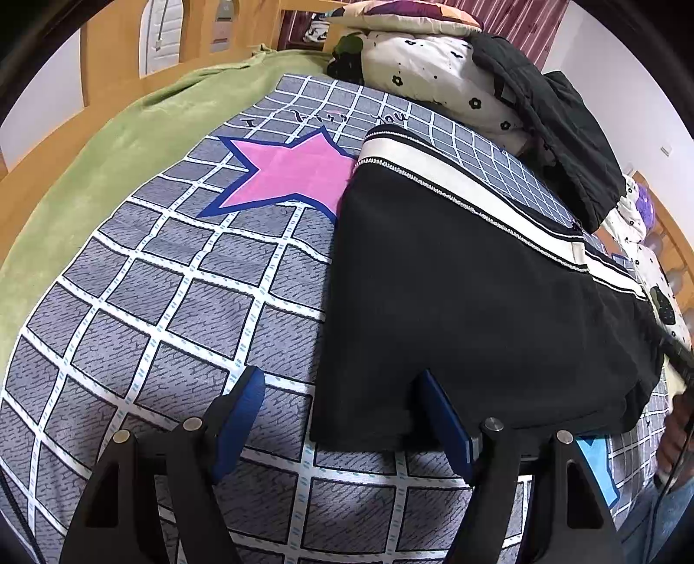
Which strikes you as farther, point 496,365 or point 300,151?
point 300,151

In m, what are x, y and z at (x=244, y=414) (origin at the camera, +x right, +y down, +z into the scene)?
(-0.035, 0.040, 0.085)

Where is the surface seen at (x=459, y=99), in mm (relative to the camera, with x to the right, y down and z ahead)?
(237, -407, 385)

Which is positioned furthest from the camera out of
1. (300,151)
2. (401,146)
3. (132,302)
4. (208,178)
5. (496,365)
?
(300,151)

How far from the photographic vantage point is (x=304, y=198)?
183 mm

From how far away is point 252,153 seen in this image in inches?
8.04

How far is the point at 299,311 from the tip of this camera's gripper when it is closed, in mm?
37

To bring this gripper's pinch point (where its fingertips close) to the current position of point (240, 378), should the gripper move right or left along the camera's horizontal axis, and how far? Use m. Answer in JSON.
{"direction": "left", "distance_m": 0.040}

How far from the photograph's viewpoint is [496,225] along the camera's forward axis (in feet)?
0.658

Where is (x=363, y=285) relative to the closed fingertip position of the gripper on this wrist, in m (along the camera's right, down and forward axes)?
(0.011, -0.043, 0.004)

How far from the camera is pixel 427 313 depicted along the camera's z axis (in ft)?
0.443

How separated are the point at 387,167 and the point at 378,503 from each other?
0.213 m

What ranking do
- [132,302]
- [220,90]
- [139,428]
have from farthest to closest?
[220,90], [132,302], [139,428]

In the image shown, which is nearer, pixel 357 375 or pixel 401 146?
pixel 357 375

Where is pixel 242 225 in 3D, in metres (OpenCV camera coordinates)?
(-0.062, -0.047, 0.153)

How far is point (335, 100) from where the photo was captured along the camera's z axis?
32.3 centimetres

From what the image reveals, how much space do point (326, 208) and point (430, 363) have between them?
0.125 meters

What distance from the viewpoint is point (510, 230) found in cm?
20.4

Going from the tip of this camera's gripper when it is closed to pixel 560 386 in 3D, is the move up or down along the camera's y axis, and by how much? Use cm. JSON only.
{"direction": "down", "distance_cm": 2.6}

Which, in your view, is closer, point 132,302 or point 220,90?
point 132,302

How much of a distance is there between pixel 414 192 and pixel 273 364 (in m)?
0.154

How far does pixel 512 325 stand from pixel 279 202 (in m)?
0.178

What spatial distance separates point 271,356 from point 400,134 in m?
0.204

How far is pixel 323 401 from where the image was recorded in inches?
4.14

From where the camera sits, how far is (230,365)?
0.353ft

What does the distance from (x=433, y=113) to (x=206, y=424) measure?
49.9cm

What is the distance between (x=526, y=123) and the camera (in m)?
0.387
